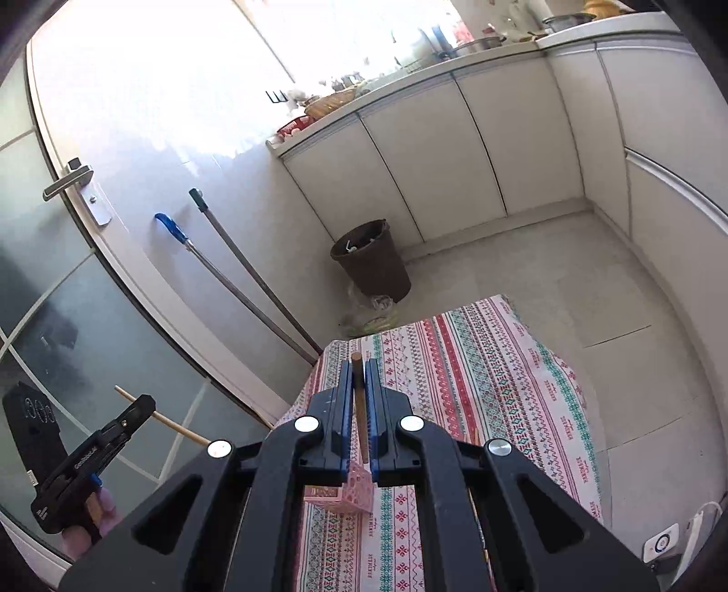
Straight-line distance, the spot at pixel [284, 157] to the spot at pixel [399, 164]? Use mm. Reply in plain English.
A straight line from the spot at pixel [284, 157] to the spot at pixel [399, 164] would be 501 millimetres long.

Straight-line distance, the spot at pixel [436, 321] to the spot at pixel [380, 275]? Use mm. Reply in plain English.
A straight line from the spot at pixel [436, 321] to the spot at pixel [380, 275] would be 516 millimetres long.

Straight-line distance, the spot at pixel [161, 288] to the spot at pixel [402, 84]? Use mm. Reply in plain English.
A straight line from the spot at pixel [161, 288] to the spot at pixel [402, 84] would be 993 millimetres long.

